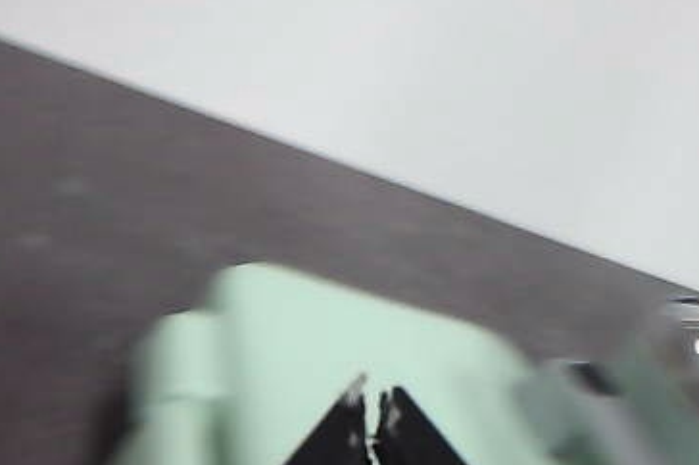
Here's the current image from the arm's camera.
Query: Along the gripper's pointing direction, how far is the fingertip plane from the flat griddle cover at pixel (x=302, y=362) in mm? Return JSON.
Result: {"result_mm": 195}
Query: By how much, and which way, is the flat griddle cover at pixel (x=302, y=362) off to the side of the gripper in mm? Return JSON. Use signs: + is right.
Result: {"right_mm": -29}
